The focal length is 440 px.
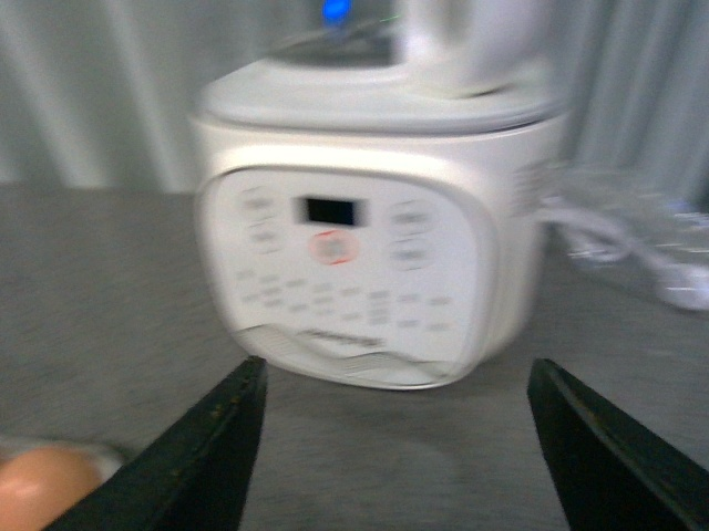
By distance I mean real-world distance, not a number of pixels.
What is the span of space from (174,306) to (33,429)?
129mm

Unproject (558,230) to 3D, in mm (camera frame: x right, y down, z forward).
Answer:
(184, -37, 398)

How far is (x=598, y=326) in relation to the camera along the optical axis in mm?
313

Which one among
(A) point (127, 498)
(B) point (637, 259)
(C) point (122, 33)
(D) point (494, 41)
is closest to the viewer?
(A) point (127, 498)

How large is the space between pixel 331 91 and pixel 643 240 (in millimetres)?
296

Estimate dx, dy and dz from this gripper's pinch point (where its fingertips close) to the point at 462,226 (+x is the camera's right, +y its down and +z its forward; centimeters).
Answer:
(3.7, -4.2, 8.5)

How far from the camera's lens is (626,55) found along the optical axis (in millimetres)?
367

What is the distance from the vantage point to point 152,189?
1.890ft

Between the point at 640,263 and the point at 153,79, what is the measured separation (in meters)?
0.513

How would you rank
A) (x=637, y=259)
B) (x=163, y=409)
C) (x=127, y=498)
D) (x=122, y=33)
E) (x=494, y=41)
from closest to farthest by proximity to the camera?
(x=127, y=498), (x=494, y=41), (x=163, y=409), (x=637, y=259), (x=122, y=33)

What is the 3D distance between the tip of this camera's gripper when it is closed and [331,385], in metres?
0.195

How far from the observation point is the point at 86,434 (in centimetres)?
27.0

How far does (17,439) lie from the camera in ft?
0.887

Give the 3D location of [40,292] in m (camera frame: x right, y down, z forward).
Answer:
(-0.291, 0.020, 0.404)

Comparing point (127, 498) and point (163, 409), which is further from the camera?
point (163, 409)

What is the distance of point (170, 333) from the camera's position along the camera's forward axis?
13.51 inches

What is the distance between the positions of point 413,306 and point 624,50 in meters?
0.319

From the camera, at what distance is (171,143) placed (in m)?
0.524

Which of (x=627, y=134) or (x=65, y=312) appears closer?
(x=65, y=312)

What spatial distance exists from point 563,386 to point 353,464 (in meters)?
0.179

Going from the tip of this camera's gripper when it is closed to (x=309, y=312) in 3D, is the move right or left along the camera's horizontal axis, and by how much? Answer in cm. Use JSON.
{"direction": "left", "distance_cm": 3.2}

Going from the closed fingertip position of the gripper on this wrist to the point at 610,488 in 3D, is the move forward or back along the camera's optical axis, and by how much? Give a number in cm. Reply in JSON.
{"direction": "back", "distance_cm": 2.8}

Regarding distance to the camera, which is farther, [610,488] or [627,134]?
[627,134]

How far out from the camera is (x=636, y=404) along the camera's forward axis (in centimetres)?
25.8

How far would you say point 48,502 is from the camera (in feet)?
0.589

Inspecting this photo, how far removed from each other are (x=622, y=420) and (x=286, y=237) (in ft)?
0.534

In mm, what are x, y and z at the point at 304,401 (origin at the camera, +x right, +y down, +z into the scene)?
(-32, 82, 279)
